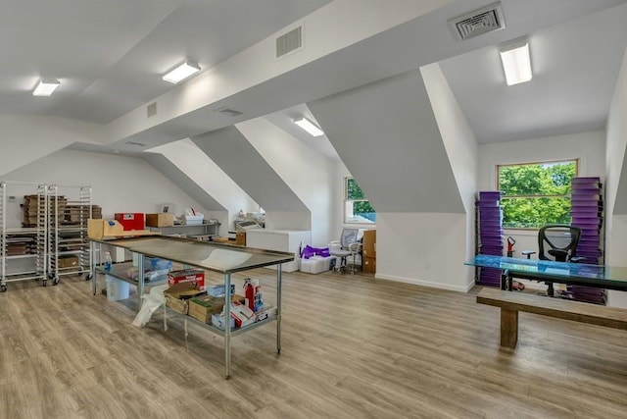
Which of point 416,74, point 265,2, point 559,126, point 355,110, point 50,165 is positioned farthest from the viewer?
point 50,165

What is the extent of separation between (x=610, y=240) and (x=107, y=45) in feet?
19.3

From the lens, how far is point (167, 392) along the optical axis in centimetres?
221

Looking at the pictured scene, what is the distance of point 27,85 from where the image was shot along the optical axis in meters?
3.69

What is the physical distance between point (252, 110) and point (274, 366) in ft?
9.61

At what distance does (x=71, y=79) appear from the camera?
366 centimetres

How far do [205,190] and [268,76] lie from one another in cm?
523

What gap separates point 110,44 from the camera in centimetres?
288

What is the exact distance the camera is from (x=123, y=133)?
5289 mm

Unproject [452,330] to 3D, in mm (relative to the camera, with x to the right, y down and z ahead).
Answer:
(1482, 1288, 3346)

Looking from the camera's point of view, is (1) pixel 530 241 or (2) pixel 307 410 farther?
(1) pixel 530 241

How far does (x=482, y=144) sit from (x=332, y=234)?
142 inches

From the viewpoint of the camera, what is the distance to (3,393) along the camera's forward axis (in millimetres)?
2191

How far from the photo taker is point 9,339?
3074 millimetres

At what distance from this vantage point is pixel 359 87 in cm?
359

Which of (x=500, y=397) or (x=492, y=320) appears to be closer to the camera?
(x=500, y=397)

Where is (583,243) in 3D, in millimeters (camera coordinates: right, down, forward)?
(3789, 481, 4395)

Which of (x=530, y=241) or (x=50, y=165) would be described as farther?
(x=50, y=165)

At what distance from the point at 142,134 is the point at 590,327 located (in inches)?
258

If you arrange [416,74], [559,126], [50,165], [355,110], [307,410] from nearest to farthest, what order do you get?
[307,410], [416,74], [355,110], [559,126], [50,165]

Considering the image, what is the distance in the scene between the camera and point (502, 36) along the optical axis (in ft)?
7.47

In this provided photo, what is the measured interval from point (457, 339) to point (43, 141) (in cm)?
669

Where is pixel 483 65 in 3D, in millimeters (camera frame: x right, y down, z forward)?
(1954, -1655, 3598)
